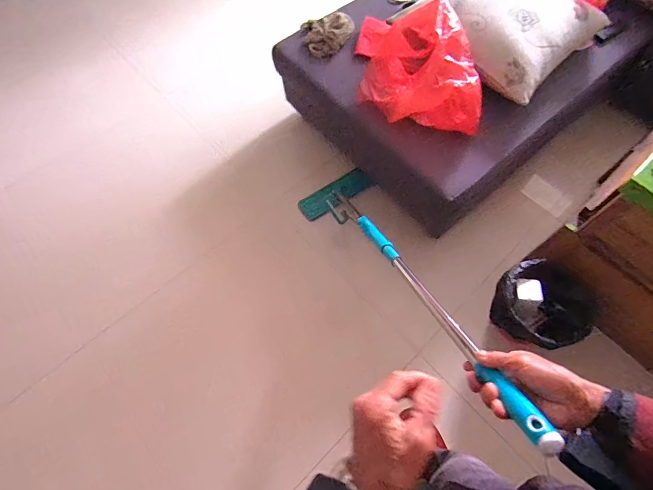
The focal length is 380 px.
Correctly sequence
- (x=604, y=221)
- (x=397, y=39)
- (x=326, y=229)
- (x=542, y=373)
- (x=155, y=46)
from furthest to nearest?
(x=155, y=46), (x=326, y=229), (x=397, y=39), (x=604, y=221), (x=542, y=373)

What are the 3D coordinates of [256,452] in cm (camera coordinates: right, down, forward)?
(-25.8, 77.9, 152.1)

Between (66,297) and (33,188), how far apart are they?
637 mm

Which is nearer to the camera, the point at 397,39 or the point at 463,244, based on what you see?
the point at 397,39

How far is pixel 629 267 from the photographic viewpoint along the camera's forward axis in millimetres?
1021

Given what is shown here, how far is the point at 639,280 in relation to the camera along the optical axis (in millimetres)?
1022

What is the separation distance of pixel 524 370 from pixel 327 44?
123.7 centimetres

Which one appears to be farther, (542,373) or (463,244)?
(463,244)

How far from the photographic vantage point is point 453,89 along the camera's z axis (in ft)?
3.431

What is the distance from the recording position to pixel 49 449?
1481mm

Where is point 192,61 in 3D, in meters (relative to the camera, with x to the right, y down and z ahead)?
(-0.709, -0.983, 2.045)

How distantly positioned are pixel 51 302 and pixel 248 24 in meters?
1.953

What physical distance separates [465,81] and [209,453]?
1.633 m

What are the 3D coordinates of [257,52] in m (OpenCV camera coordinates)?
(-0.364, -1.044, 2.039)

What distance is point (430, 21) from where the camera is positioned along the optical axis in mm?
1109

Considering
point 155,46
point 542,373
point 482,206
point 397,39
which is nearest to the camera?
point 542,373

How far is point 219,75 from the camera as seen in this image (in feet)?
6.867

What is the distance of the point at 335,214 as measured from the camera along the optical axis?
1.354 metres

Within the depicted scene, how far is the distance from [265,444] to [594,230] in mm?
1354

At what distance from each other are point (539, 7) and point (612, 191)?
596 mm

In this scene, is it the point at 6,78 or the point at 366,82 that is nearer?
the point at 366,82

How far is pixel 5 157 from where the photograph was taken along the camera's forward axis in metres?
2.066

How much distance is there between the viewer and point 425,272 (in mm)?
1899
